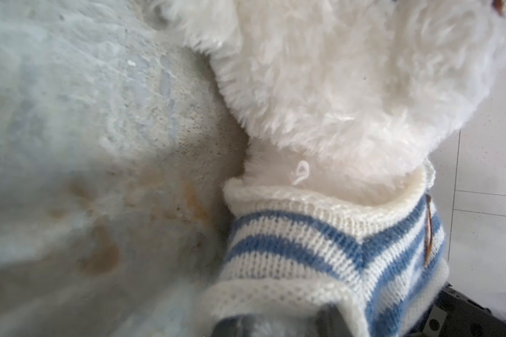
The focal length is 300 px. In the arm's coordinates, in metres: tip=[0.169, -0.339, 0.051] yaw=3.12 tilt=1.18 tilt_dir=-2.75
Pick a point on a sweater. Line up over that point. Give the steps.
Sweater: pixel (316, 249)
Where the gripper would land: (168, 287)
Gap right in the image ≈ 0.003 m
Gap up in the image ≈ 0.022 m
Image right, in the arm's axes = (cos(yaw), sin(yaw)) = (cos(3.12), sin(3.12)) = (-1.000, 0.022)
Image up, in the arm's axes = (-sin(yaw), cos(yaw)) = (-0.022, -1.000)
Move = gap right × image right + gap up × image up = 0.003 × (-1.000, 0.022) + 0.022 × (-0.022, -1.000) = (-0.003, -0.022) m
Goal = tip + move = (0.169, -0.339) + (-0.003, -0.022) = (0.166, -0.361) m
Distance to move = √((-0.003)² + (-0.022)²) = 0.022 m
Lined up before moving (within 0.02 m)? 0.022 ≥ 0.02, so no
